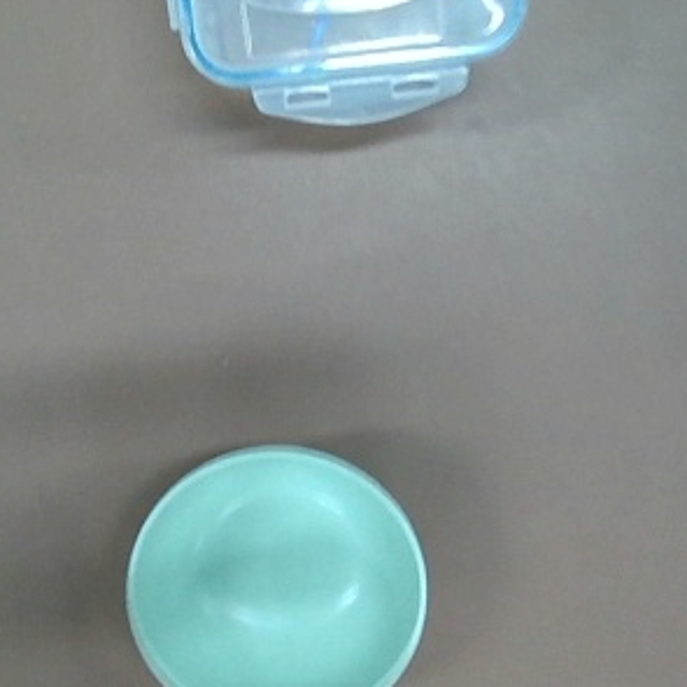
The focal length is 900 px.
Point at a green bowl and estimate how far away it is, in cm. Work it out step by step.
Location: (280, 571)
Opposite edges: (129, 591), (425, 591)
Size in the image = 425 − 129 = 296 px
Actual size ≈ 13.9 cm
Depth = focal length × actual size / size in the image = 900 × 13.9 / 296 = 42.3 cm
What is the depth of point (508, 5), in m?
0.335
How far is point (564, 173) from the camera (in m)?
0.408
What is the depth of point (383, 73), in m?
0.337
